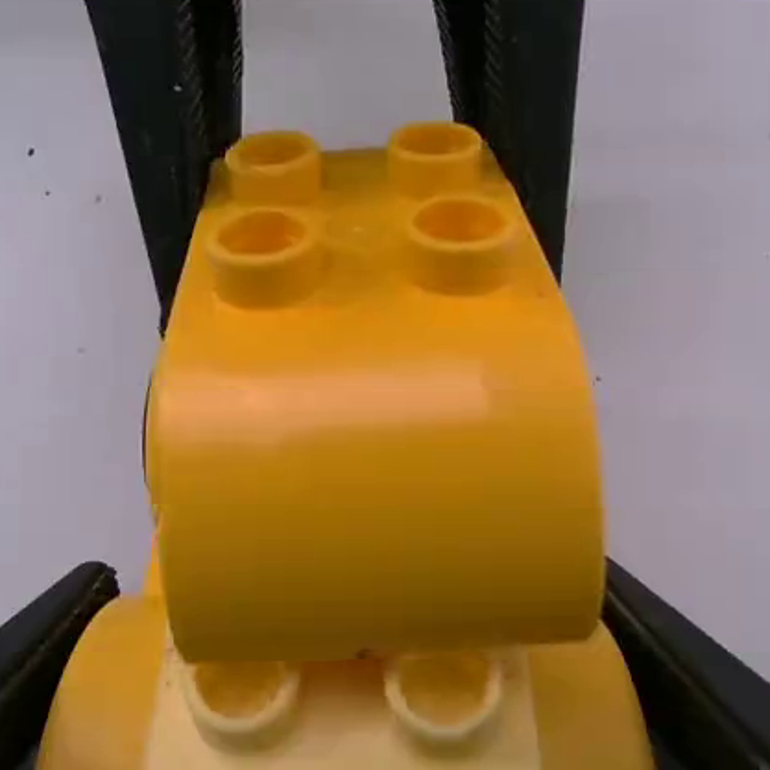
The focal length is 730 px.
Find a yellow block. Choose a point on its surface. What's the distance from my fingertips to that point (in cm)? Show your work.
Where the fingertips would meet: at (350, 600), depth ≈ 9.5 cm
Yellow block: at (373, 447), depth ≈ 5.6 cm
Forward = object depth - fingertip depth = 5.6 - 9.5 = -3.9 cm
Right of the fingertips ≈ 0.1 cm
Down from the fingertips ≈ -2.6 cm
Distance = sqrt(forward^2 + right^2 + down^2) = sqrt((-3.9)^2 + 0.1^2 + (-2.6)^2) = 4.7 cm
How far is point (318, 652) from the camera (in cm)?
5.9
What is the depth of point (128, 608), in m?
0.076
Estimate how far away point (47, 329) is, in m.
0.153
